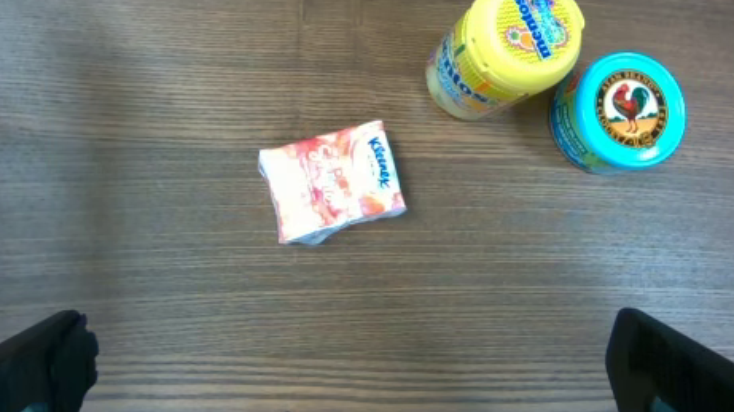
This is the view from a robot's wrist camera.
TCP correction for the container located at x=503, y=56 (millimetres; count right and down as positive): (+72, -8)
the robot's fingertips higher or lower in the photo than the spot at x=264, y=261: lower
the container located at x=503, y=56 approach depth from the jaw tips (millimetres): 166
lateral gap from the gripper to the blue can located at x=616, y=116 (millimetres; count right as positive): +161
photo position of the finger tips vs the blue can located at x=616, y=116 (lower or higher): lower
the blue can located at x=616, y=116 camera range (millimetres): 310
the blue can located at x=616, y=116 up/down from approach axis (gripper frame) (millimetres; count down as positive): +43
